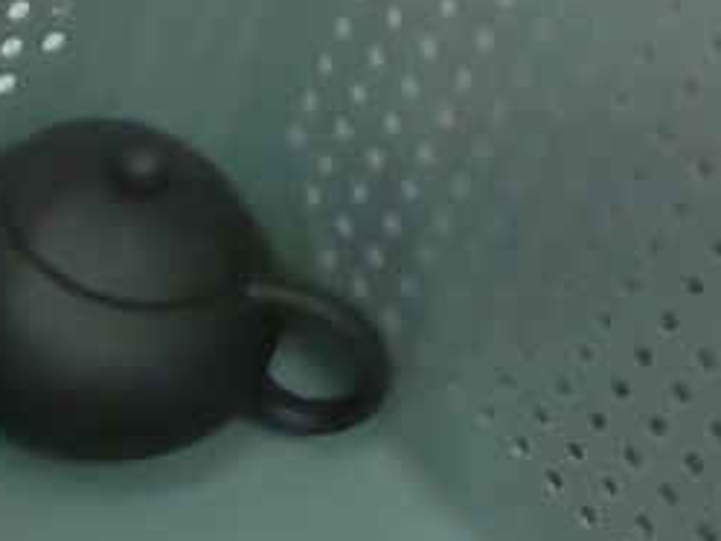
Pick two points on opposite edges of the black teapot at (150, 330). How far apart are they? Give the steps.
Real size ≈ 7.1 cm
Edges: (138, 122), (157, 451)
Apparent size = √((157 - 138)² + (451 - 122)²) = 330 px
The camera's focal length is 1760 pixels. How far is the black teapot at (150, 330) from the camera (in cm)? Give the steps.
Distance = focal length × real size / apparent size = 1760 × 7.1 / 330 = 37.9 cm
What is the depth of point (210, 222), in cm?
37.5
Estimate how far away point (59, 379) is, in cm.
36.4
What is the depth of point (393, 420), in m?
0.403
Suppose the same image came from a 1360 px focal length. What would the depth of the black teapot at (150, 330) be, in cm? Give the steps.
Distance = focal length × real size / apparent size = 1360 × 7.1 / 330 = 29.3 cm
